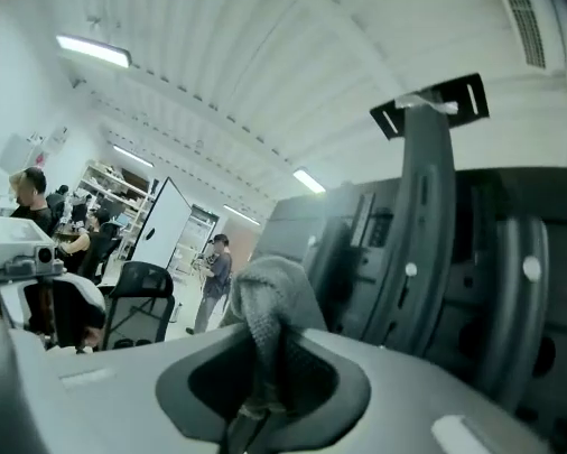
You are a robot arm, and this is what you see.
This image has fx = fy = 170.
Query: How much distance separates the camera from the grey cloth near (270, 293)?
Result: The distance from the camera to the grey cloth near (270, 293) is 92 millimeters.
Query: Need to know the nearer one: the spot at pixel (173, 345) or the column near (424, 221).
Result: Between the spot at pixel (173, 345) and the column near (424, 221), the one more in the foreground is the spot at pixel (173, 345).
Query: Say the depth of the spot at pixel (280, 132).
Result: The spot at pixel (280, 132) is at a depth of 1982 millimeters.
